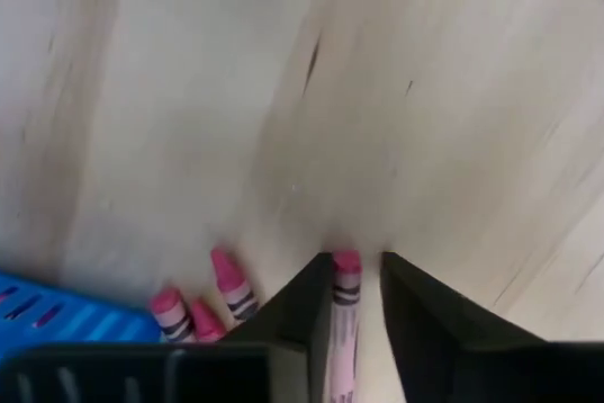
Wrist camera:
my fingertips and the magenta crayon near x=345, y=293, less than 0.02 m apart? Yes.
